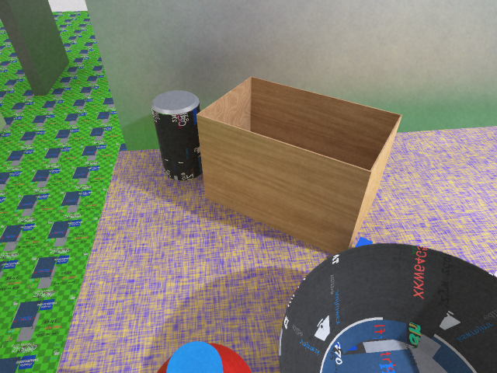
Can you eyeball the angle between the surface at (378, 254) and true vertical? 20 deg
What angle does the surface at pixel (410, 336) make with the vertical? 38 deg
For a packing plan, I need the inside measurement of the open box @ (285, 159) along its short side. 12.5 centimetres
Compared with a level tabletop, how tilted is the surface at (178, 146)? 90 deg
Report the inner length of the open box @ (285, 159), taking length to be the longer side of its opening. 20.8 centimetres
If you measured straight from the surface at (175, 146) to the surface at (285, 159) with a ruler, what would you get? 18.0 centimetres
